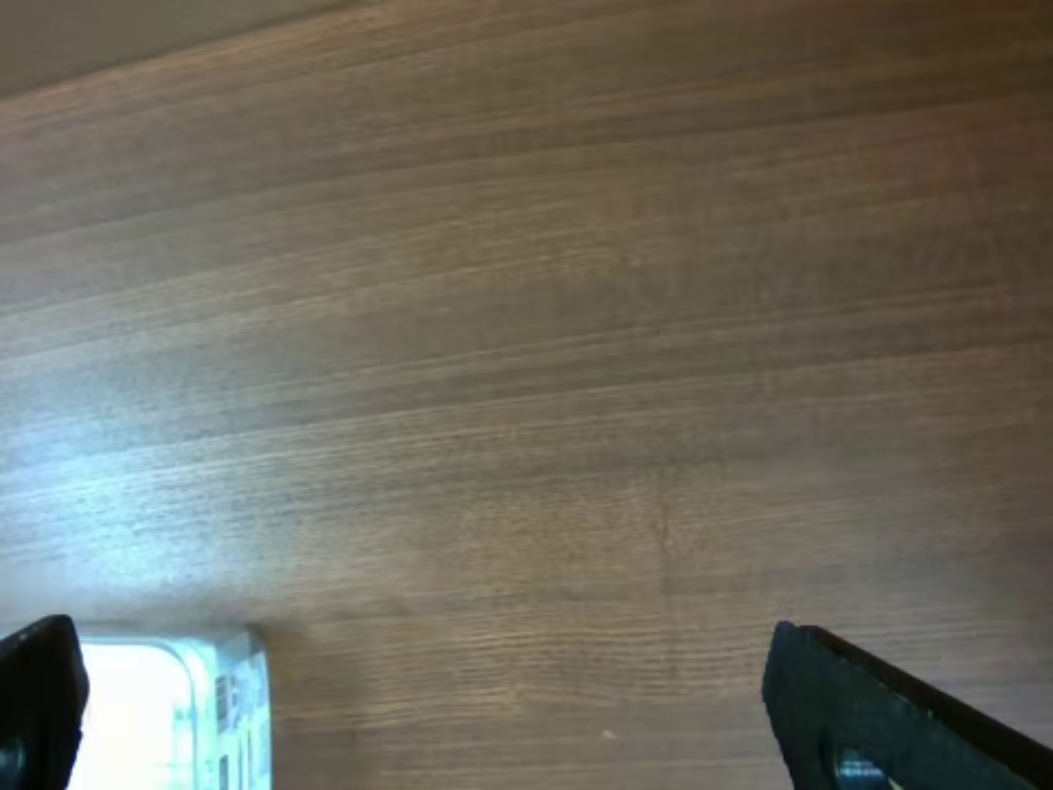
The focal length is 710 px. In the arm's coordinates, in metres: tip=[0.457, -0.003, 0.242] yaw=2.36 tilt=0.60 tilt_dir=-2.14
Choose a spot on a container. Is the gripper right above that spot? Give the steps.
Container: at (165, 703)
Where the gripper would land: (521, 548)
Error right in the picture: about -0.157 m
Error up in the picture: about -0.068 m
Picture right, in the arm's axes = (cos(yaw), sin(yaw)) = (cos(2.36), sin(2.36)) = (-0.710, 0.704)
Picture up, in the arm's axes = (-sin(yaw), cos(yaw)) = (-0.704, -0.710)
Move = error right * picture right + error up * picture up = -0.157 * (-0.710, 0.704) + (-0.068) * (-0.704, -0.710) = (0.159, -0.062) m
New position = tip + move = (0.457, -0.003) + (0.159, -0.062) = (0.616, -0.065) m
Length of the move = sqrt(0.159^2 + (-0.062)^2) = 0.171 m
Lined up (within 0.02 m)? 0.171 >= 0.02, so no
